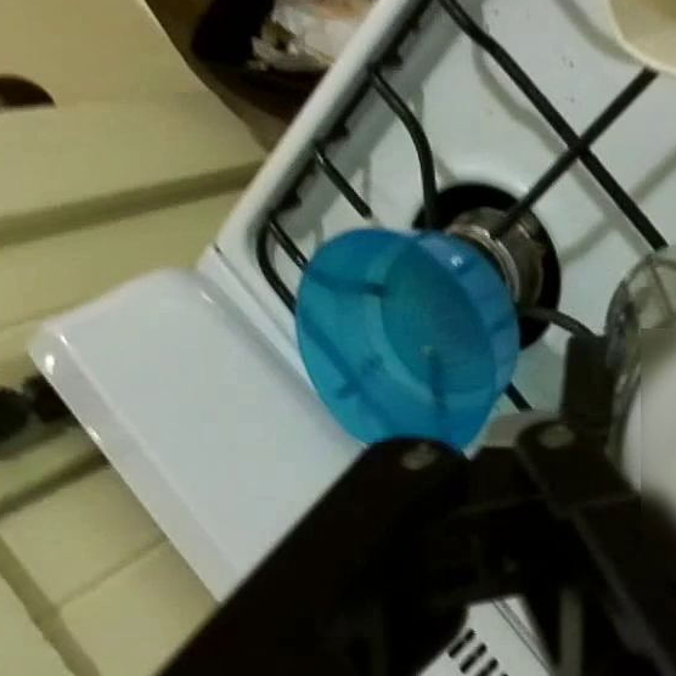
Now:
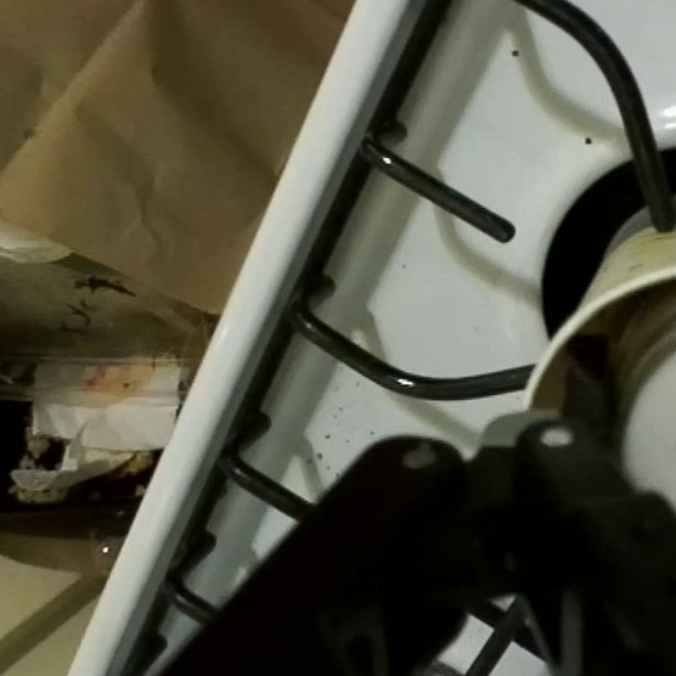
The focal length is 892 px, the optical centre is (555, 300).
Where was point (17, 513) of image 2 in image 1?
[248, 72]
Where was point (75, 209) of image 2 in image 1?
out of view
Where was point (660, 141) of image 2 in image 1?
out of view
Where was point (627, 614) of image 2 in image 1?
on the gripper
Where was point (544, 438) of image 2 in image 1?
on the gripper
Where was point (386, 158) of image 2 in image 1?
out of view
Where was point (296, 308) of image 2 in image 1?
out of view
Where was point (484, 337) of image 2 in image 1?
out of view
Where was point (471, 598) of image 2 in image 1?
on the gripper
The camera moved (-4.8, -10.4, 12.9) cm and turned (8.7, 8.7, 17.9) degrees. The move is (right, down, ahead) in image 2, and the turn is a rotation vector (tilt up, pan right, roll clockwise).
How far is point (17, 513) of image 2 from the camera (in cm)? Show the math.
In image 1: (248, 72)
Lens distortion: small
With the camera's turn undone = (248, 72) rotated by (-8.7, -8.7, -17.9) degrees = (58, 330)
Disparity in y = 330 - 513 = -183 px
Pixels from centre = 330 - 300 = 30 px
Depth = (focal length * move down - pixels from centre * move ahead) / disparity = (892 * (-10.4) - 30 * 12.9) / (-183) = (-9276.8 - 387) / (-183) = -9663.8 / (-183) = 52.8 cm
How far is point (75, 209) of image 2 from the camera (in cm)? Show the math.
In image 1: out of view, so can't triangulate
Estimated depth: about 40.2 cm
